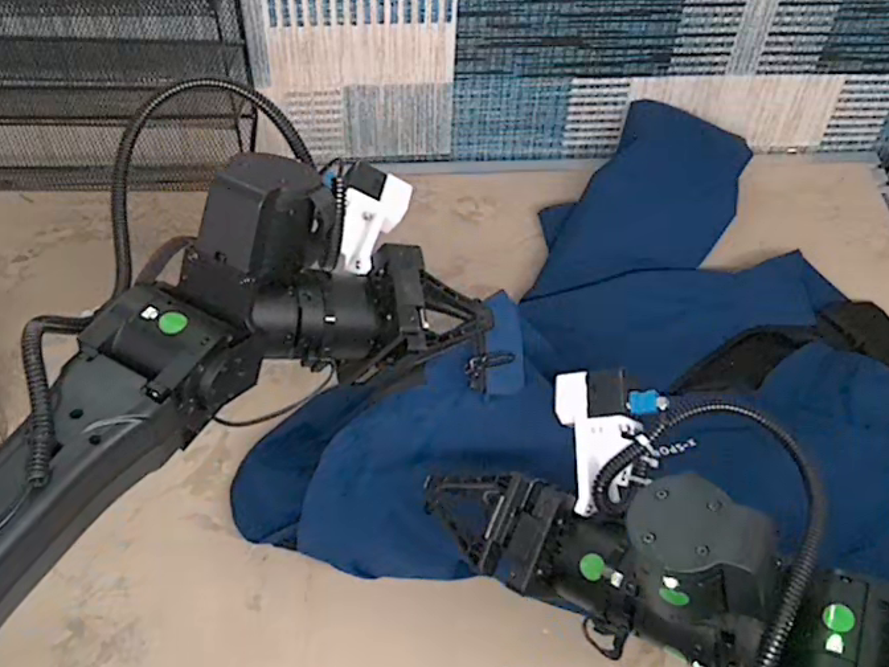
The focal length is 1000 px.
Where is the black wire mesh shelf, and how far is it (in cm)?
(42, 40), 111.9 cm
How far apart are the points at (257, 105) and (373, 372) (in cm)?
20.0
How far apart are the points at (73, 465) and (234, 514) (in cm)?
44.5
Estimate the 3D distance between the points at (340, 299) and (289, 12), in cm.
56.1
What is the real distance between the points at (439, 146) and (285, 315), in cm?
67.1
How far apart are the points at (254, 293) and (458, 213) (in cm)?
62.9
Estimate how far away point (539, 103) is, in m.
1.199
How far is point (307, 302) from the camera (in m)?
0.620
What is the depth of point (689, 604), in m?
0.523
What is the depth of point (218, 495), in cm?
95.8
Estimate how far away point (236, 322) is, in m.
0.575
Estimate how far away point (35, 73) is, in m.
1.155
